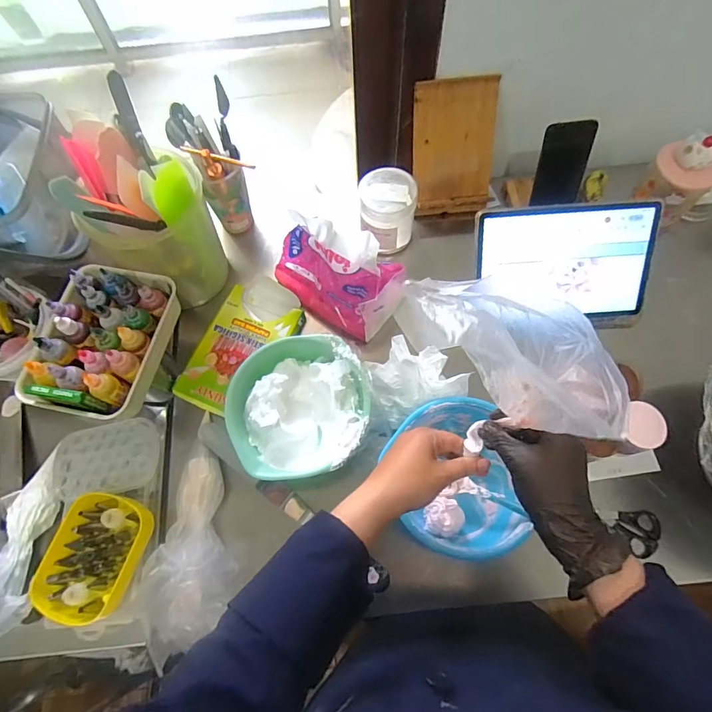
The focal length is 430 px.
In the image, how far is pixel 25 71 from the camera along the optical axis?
161.1 cm

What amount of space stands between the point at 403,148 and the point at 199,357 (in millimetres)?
464

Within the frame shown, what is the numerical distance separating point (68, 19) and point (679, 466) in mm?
2505

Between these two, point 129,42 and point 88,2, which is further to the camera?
point 129,42

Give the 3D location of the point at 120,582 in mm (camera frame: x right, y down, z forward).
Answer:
(-273, 262, 497)

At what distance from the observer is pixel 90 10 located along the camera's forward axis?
1556 mm

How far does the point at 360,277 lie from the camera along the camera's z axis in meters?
0.601

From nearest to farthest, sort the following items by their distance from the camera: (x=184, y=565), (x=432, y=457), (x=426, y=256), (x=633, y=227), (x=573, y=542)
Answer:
(x=573, y=542) → (x=432, y=457) → (x=184, y=565) → (x=633, y=227) → (x=426, y=256)

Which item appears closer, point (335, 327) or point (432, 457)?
point (432, 457)

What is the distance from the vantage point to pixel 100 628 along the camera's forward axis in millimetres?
507

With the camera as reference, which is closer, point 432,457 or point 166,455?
point 432,457

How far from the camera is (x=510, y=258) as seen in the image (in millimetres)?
642

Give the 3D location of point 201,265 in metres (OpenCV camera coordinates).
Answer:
(-0.226, -0.132, 0.628)

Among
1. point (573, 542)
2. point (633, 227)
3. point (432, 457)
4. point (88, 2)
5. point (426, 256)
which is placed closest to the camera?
point (573, 542)

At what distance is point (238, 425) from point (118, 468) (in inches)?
6.59

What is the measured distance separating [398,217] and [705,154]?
1.400ft

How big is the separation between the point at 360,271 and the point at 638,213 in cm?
38.2

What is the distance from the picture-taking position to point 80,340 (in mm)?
530

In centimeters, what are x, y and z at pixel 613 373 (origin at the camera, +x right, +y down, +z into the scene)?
(19.9, 1.4, 33.3)

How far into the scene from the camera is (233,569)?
531 mm

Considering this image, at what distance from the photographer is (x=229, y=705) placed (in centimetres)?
28.9

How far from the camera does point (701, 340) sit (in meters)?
0.662

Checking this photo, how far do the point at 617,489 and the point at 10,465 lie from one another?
2.757 ft
